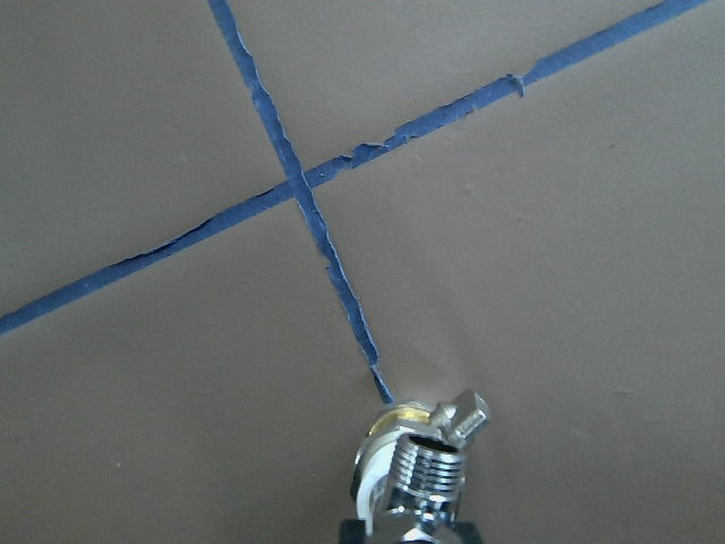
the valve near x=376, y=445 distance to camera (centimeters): 20.1
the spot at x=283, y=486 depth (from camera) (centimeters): 27.9
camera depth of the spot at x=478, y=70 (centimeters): 27.5
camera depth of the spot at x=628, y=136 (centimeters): 26.4
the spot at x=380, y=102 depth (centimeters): 28.1
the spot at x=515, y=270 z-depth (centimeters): 26.8
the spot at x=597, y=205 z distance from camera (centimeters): 26.5
